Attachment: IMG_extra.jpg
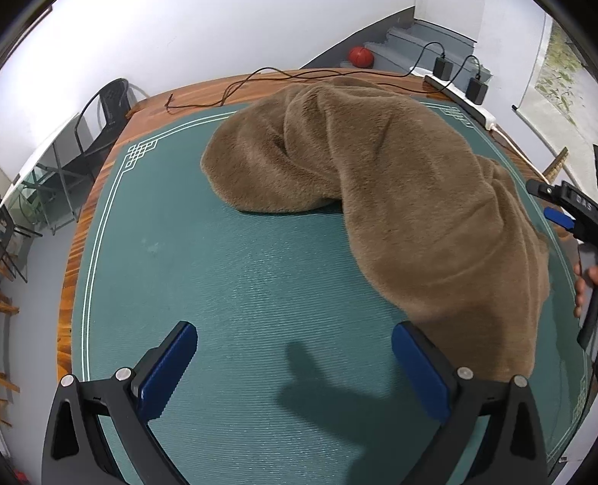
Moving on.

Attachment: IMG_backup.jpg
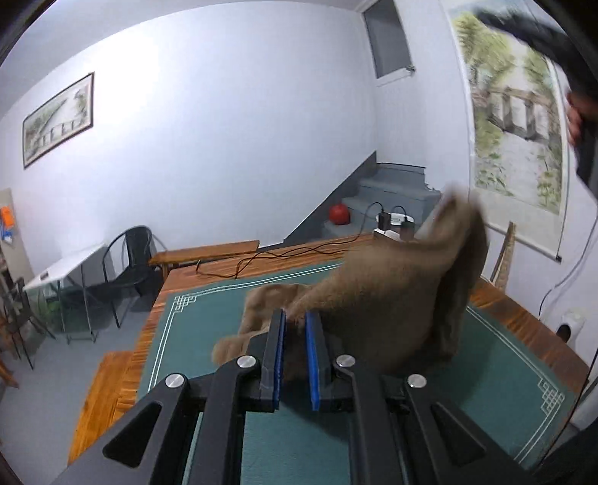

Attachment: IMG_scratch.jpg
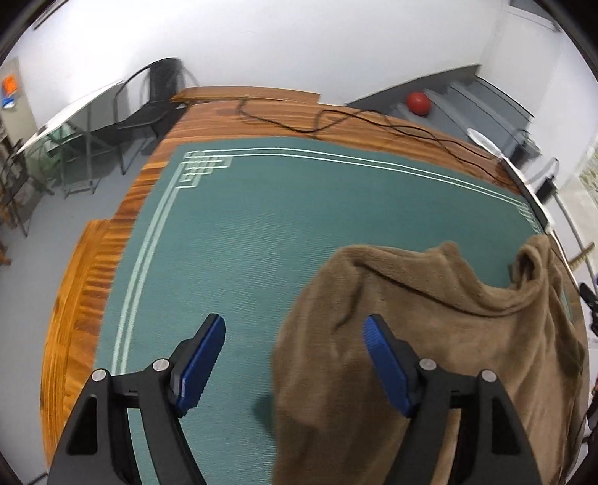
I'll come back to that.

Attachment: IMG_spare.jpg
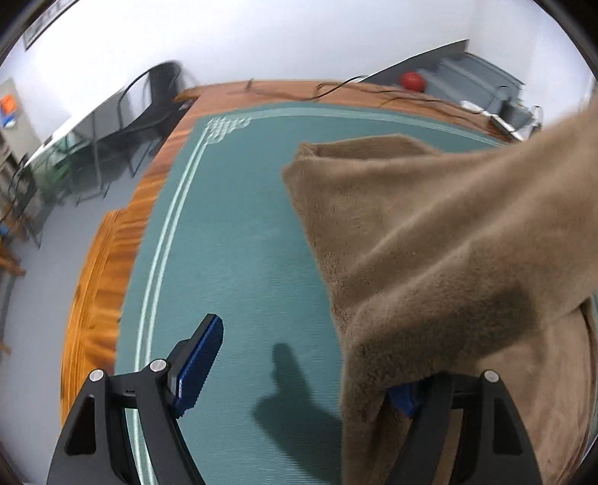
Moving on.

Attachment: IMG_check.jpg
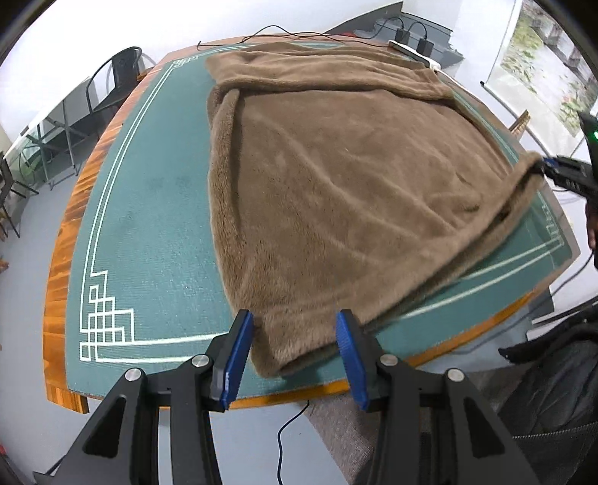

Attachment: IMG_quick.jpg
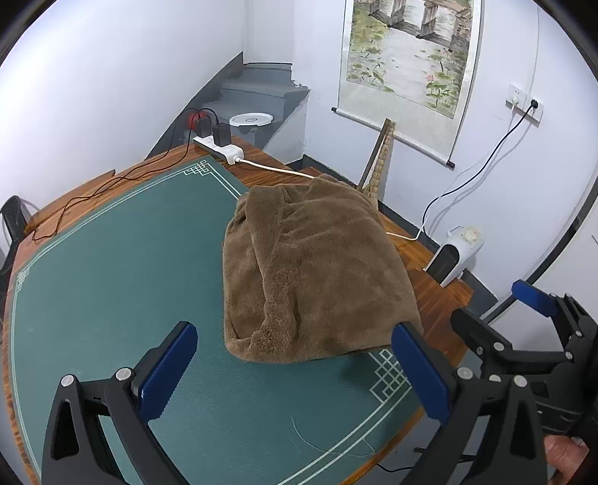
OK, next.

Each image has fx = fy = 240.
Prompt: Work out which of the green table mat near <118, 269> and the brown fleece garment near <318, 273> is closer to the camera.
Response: the brown fleece garment

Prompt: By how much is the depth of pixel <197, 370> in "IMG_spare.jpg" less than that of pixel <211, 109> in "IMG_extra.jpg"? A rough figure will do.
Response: 0.31 m

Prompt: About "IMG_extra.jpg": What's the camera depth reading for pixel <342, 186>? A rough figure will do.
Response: 0.18 m

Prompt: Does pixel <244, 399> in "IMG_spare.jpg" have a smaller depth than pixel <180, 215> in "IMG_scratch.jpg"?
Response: yes

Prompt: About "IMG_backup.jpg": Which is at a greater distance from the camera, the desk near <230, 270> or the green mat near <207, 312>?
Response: the desk

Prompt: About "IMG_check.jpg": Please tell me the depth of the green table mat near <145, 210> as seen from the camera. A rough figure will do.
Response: 0.20 m

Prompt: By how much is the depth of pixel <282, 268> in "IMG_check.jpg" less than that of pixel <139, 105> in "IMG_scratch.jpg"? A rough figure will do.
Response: 1.16 m

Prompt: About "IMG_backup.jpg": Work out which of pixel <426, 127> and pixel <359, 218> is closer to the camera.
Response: pixel <426, 127>

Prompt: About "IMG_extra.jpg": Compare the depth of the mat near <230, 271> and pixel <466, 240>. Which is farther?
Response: the mat near <230, 271>

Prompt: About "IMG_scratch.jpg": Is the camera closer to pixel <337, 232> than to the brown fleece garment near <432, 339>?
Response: no

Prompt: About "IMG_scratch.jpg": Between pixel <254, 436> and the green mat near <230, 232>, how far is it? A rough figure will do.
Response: 0.19 m

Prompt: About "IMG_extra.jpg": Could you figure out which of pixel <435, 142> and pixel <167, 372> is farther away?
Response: pixel <435, 142>

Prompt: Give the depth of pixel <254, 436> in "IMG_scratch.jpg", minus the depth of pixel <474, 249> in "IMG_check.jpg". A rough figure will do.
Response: -0.05 m

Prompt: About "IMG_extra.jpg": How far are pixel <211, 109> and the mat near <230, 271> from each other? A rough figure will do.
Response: 0.35 m

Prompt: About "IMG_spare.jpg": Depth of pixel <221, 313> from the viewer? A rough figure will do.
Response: 0.17 m

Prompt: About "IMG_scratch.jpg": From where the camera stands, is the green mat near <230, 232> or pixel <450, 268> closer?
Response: pixel <450, 268>

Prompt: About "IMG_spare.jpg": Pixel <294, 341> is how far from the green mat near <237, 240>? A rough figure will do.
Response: 0.11 m

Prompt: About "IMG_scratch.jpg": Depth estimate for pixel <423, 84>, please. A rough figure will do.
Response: 1.38 m

